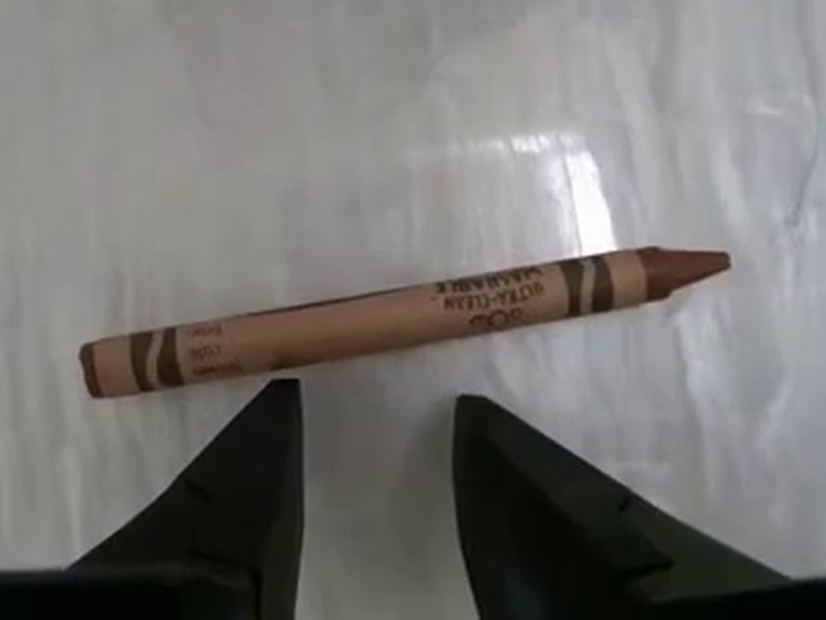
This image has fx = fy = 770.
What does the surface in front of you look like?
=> It is a pale grey, slightly shiny surface with faint streaks and wrinkles.
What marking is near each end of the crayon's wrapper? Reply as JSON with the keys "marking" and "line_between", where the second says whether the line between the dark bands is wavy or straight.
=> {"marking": "dark bands", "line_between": "wavy"}
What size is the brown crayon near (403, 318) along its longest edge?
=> 92 mm
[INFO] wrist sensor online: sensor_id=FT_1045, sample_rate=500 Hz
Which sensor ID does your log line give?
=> FT_1045
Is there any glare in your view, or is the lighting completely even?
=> There is a bright patch of glare on the surface, just beyond the crayon.
